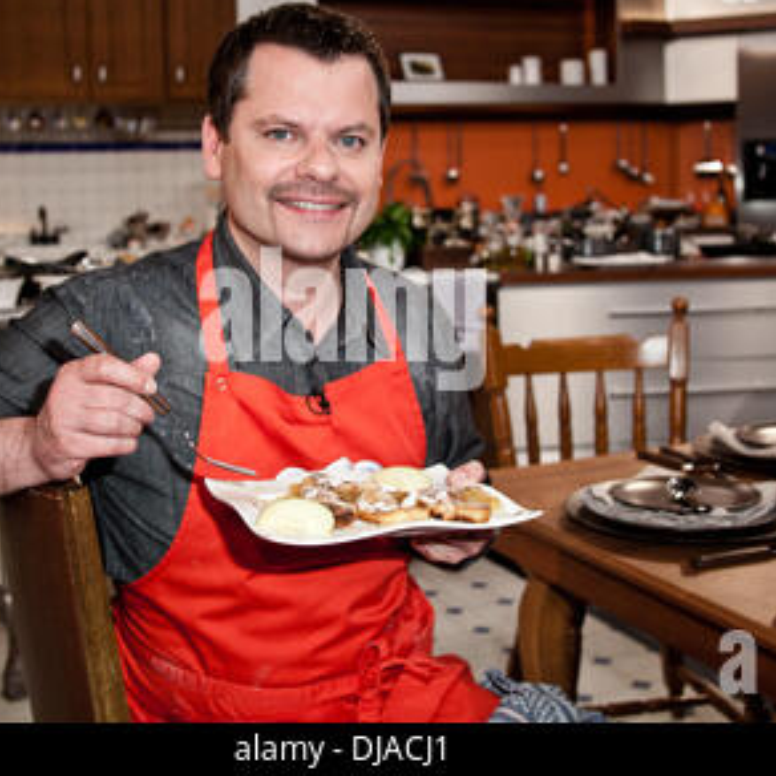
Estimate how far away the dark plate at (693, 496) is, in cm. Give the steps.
Endpoints: (608, 493), (760, 493)
Physical size ≈ 22.2 cm
Size in the image = 760 − 608 = 152 px
Focal length ≈ 1120 px
Distance = focal length × physical size / size in the image = 1120 × 22.2 / 152 = 163.6 cm
